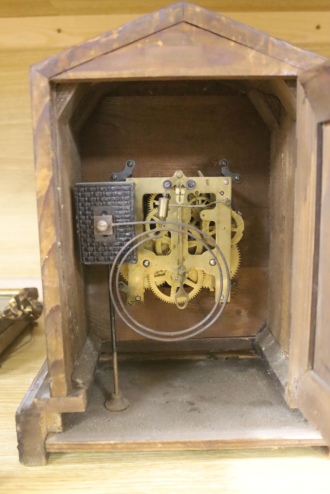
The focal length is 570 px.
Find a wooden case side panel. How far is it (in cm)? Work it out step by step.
Location: (48, 237)
Endpoints: (35, 71), (60, 395)
Size in the image = √((60 − 35)² + (395 − 71)²) = 325 px
True size ≈ 24.0 cm
Distance from the camera = focal length × true size ÷ size in the image = 570 × 24.0 ÷ 325 = 42.1 cm
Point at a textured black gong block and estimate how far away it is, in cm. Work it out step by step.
Location: (112, 206)
Endpoints: (102, 264), (105, 182)
Size in the image = √((105 − 102)² + (264 − 182)²) = 82 px
True size ≈ 6.8 cm
Distance from the camera = focal length × true size ÷ size in the image = 570 × 6.8 ÷ 82 = 47.3 cm
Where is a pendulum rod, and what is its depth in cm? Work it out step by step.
Location: (115, 395)
Endpoints: (109, 264), (117, 410)
Size in the image = √((117 − 109)² + (410 − 264)²) = 146 px
True size ≈ 12.1 cm
Distance from the camera = focal length × true size ÷ size in the image = 570 × 12.1 ÷ 146 = 47.2 cm
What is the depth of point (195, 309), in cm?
56.9
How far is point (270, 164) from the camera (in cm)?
54.6
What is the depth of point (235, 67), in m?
0.412
